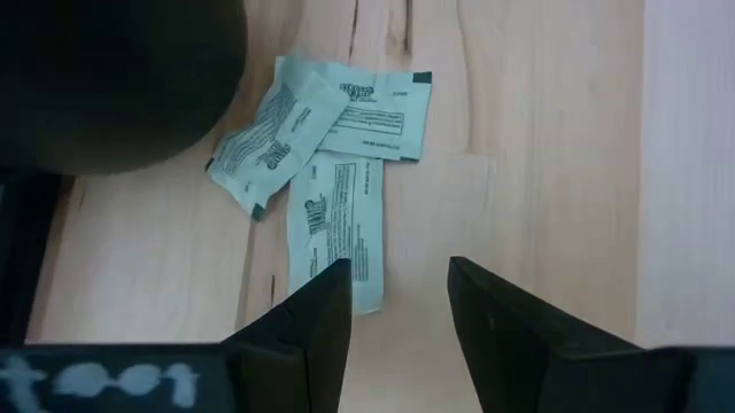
How far into the scene is the dark cup located at (115, 69), counting from the camera? A rough figure will do. Answer: 9 cm
I'm trying to figure out if the surface at (299, 294) or the surface at (363, 272) is closer to the camera. Which? Answer: the surface at (299, 294)
closer to camera: the surface at (219, 230) or the surface at (110, 82)? Answer: the surface at (110, 82)
